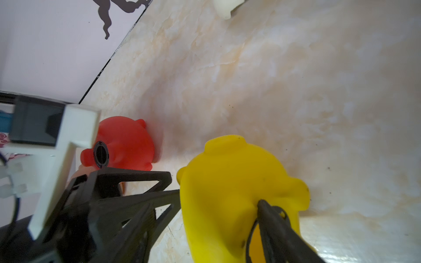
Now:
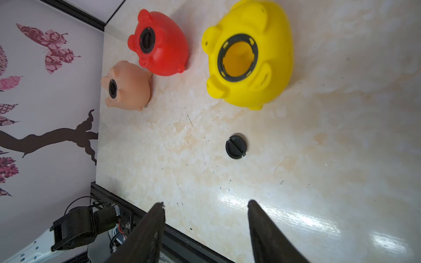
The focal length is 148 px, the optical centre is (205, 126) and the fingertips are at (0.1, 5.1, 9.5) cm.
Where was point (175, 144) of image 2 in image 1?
[156, 258]
